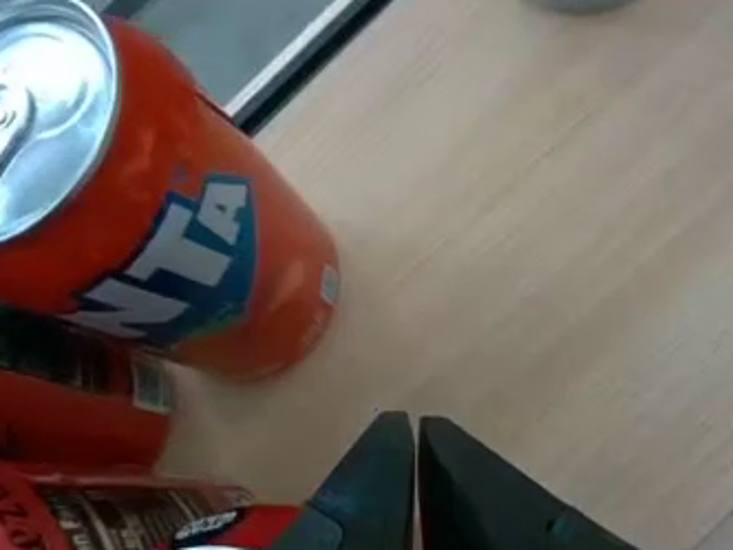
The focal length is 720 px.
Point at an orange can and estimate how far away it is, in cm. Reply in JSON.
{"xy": [93, 195], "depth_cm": 12.9}
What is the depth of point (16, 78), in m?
0.137
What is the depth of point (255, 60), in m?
1.361
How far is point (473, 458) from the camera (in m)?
0.088
